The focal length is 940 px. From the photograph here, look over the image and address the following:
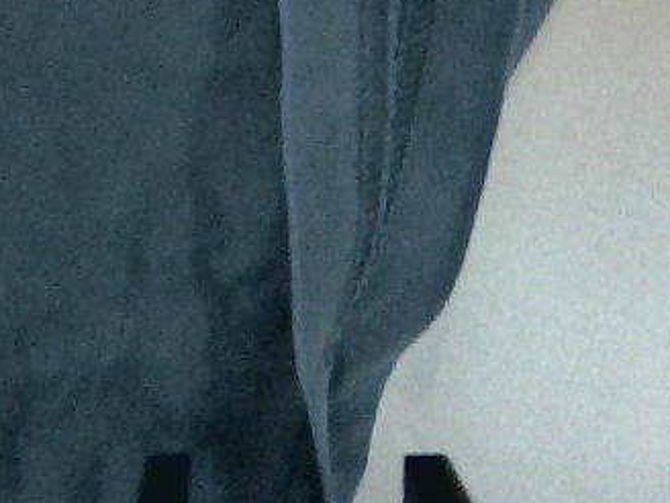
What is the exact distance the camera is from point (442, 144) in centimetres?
19.2

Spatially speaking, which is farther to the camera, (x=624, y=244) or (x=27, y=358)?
(x=624, y=244)

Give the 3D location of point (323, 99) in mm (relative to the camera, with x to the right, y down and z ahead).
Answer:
(-2, -30, 188)

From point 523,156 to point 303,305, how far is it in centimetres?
6.0

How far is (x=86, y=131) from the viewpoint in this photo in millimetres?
185

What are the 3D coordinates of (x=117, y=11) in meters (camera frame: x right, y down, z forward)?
(-0.044, -0.049, 0.185)

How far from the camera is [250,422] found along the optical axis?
18.8 centimetres

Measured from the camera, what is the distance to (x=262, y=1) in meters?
0.191

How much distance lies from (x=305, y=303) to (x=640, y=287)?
0.251 ft

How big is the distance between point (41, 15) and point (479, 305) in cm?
10.8

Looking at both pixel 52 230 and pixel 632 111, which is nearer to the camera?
pixel 52 230

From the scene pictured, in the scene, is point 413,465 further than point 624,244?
No

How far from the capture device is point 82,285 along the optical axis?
18.4 cm

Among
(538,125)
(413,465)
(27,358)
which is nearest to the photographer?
(413,465)

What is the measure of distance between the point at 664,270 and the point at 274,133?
92 millimetres

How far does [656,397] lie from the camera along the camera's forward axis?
0.215 m

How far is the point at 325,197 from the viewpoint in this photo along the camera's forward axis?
0.189m

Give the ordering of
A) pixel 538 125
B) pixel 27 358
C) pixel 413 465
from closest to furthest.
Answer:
pixel 413 465 → pixel 27 358 → pixel 538 125

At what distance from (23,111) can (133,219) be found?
3.1 cm

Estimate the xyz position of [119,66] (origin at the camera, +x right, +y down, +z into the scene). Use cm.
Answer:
(-4.3, -3.7, 18.6)

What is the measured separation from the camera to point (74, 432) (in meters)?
0.183

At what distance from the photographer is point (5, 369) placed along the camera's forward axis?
180 millimetres
